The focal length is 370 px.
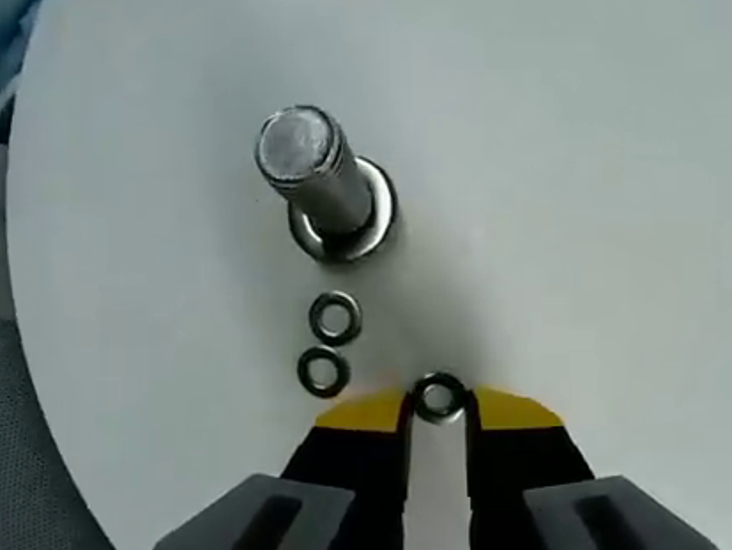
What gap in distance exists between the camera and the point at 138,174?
0.149 meters

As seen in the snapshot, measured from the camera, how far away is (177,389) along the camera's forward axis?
137 millimetres

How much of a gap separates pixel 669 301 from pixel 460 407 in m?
0.093

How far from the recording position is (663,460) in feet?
0.351

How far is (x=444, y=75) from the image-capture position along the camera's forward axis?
0.132 meters

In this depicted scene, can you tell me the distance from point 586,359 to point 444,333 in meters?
0.054

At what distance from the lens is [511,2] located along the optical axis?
0.131m

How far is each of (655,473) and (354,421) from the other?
131 millimetres

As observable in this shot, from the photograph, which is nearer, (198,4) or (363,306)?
(363,306)

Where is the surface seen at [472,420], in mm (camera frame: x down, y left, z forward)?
(41, -28, 95)

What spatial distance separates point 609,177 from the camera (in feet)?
0.395

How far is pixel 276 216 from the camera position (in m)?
0.136

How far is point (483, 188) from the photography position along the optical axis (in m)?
0.127

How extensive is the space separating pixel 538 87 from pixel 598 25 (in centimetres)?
5.9

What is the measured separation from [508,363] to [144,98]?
206 millimetres

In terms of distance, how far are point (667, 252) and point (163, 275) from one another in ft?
0.679

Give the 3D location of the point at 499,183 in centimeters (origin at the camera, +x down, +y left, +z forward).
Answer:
(-3.3, -4.8, 12.6)

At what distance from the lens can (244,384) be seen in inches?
5.25

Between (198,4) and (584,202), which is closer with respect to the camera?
(584,202)

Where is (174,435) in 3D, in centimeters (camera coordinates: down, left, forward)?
(7.1, 8.4, 13.6)
